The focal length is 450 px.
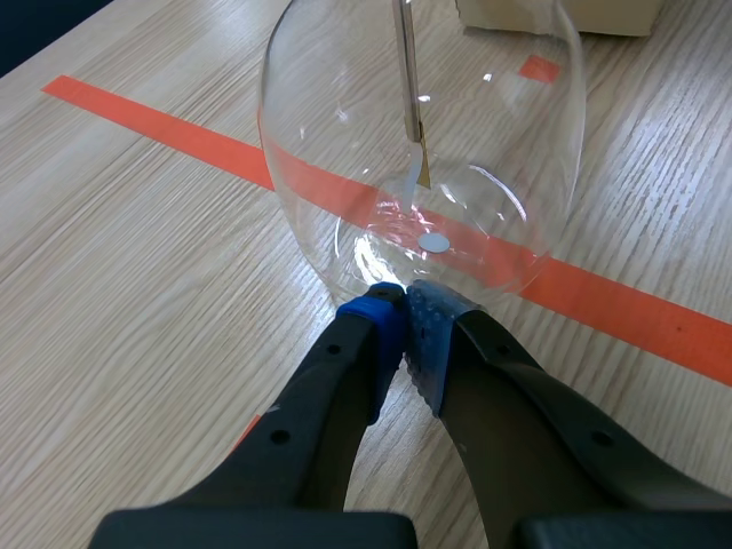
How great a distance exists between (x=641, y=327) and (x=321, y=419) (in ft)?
0.384

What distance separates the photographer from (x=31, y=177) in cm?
26.2

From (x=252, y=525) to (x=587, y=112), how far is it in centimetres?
21.0

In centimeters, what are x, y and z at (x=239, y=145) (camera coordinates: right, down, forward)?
(-6.8, -7.3, 23.5)

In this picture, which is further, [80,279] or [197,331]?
[80,279]

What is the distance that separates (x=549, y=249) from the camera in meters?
0.162

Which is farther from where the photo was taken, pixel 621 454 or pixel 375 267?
pixel 375 267

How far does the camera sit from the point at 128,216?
0.736 feet

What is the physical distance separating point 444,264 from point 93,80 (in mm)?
300

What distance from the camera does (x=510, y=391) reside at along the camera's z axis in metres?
0.079

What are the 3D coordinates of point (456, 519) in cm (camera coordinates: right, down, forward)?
(2.4, 6.5, 12.4)

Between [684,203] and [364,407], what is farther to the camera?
[684,203]

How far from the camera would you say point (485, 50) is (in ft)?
0.768

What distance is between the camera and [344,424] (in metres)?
0.083

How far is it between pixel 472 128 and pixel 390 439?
14.1 cm

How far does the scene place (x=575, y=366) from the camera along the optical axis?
0.139 metres

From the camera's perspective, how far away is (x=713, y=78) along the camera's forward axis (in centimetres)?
19.0

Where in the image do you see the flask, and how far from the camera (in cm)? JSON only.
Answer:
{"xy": [480, 137], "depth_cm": 19.9}
